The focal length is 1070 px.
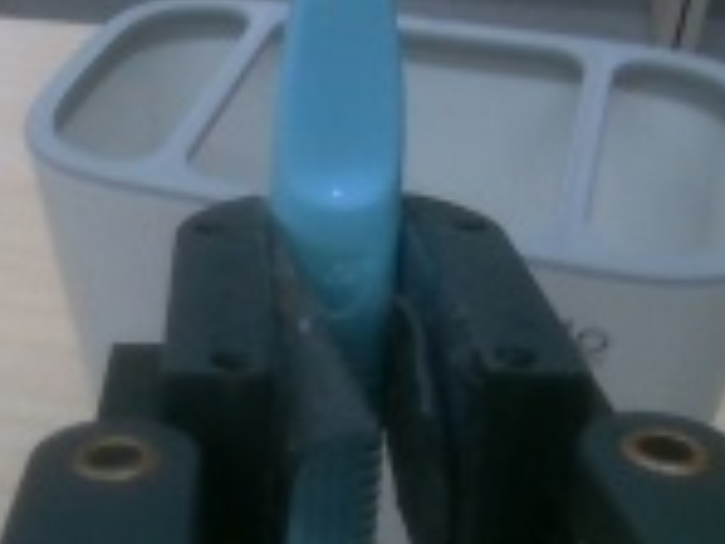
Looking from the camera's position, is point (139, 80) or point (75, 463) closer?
point (75, 463)

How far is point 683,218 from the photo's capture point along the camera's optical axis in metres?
0.242

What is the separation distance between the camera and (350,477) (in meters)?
0.091

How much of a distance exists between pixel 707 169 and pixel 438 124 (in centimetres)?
6.2

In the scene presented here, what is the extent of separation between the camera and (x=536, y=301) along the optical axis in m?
0.086

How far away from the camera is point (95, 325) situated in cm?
23.7

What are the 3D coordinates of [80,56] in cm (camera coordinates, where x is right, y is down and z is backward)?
(-6.5, -4.9, -23.6)

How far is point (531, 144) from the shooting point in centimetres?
25.4

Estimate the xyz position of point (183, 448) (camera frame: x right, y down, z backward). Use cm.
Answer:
(-1.2, 1.2, -7.1)

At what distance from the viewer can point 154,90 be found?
25.4cm

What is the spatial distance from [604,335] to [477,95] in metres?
0.082

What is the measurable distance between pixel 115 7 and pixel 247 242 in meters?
1.804

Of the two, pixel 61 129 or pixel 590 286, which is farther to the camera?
pixel 61 129

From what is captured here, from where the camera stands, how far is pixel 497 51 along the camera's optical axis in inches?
9.76

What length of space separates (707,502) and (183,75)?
21.0 centimetres

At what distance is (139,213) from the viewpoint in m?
0.205

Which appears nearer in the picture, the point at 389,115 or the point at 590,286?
the point at 389,115

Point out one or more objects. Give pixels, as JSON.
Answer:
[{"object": "holder", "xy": [639, 237]}, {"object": "light blue toothbrush", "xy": [340, 71]}]
